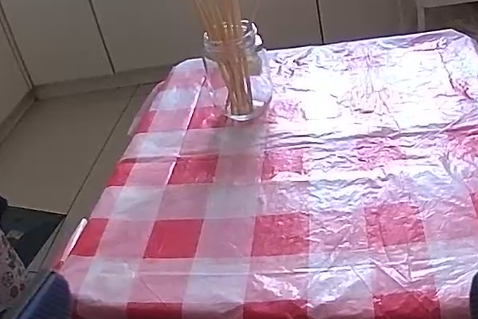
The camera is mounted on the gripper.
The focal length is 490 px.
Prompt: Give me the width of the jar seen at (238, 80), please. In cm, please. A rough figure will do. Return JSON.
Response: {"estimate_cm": 9}

